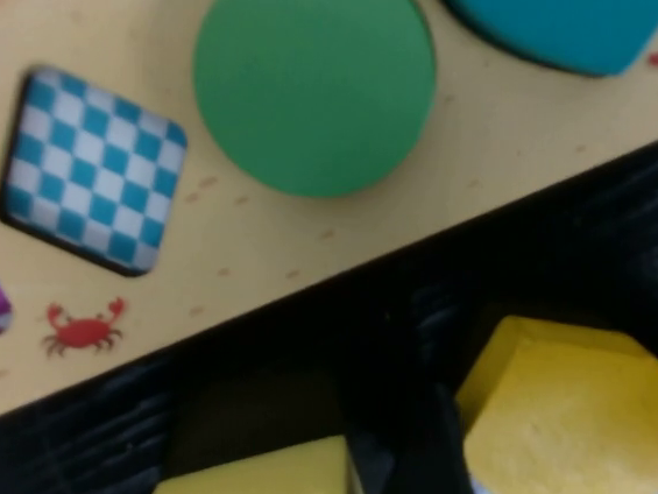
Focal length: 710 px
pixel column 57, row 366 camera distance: 0.13 m.
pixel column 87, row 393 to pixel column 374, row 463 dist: 0.06 m.
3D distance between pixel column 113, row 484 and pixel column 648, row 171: 0.12 m.
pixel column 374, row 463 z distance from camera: 0.14 m.
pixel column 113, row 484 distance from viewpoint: 0.15 m.
